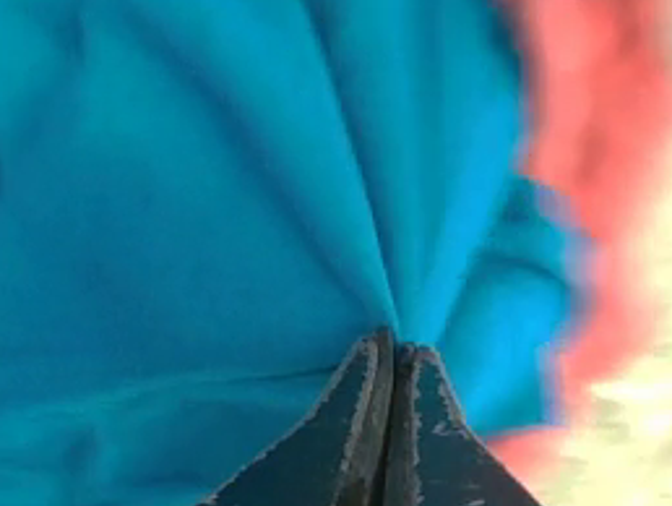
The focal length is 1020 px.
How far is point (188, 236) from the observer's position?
22.3 cm

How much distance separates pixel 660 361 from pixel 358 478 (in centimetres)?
35.2

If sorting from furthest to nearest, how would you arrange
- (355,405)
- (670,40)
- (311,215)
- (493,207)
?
(670,40), (493,207), (311,215), (355,405)

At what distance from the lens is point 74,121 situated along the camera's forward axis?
0.229 m

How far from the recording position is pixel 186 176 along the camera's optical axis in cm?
22.4

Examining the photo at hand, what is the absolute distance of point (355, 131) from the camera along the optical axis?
0.229 metres

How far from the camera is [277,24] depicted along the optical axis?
0.740 ft

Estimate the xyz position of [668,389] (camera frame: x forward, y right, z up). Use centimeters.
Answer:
(42.1, 14.1, -5.8)

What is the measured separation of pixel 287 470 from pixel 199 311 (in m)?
0.129

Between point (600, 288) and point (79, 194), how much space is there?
0.480ft

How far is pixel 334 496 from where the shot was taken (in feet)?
0.292

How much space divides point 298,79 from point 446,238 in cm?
4.8

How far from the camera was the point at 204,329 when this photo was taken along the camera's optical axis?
0.729 feet

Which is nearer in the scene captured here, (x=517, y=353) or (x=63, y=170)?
(x=63, y=170)

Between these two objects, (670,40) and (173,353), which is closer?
(173,353)

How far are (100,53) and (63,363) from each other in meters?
0.068

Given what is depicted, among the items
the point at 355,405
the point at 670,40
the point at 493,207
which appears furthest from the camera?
the point at 670,40

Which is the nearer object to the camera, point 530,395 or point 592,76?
point 530,395

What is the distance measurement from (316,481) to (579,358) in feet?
0.690

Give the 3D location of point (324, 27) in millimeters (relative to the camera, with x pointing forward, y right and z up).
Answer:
(233, -2, 51)

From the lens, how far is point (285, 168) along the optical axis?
0.712ft

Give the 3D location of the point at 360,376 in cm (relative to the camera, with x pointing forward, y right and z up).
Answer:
(12.7, 0.3, -1.5)

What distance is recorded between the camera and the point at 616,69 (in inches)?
12.30
